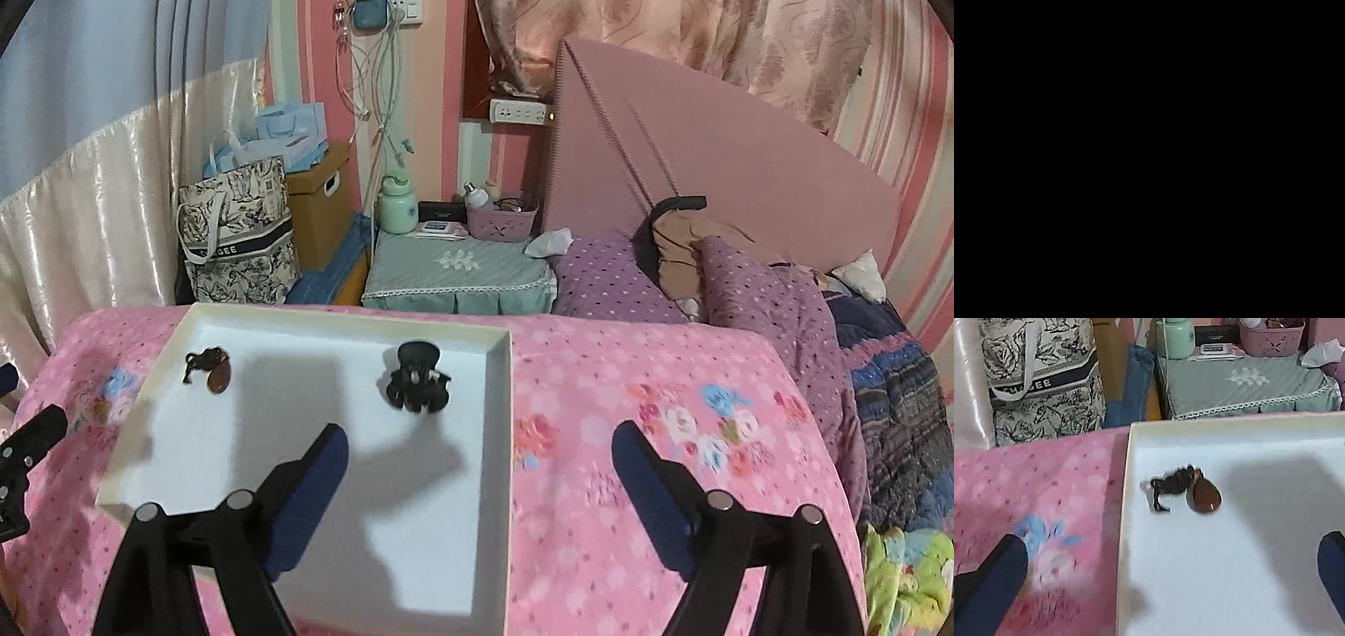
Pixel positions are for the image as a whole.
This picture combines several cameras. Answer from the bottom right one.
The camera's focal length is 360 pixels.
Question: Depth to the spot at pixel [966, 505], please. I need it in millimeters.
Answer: 326 mm.

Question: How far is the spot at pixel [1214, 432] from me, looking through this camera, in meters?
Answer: 0.337 m.

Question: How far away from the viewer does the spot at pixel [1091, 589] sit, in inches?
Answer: 10.4 in.

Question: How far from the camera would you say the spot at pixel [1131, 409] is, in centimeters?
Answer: 87.8 cm.

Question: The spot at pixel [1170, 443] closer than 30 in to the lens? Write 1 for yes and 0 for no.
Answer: 1

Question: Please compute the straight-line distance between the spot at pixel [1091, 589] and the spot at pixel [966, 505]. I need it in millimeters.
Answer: 162 mm.

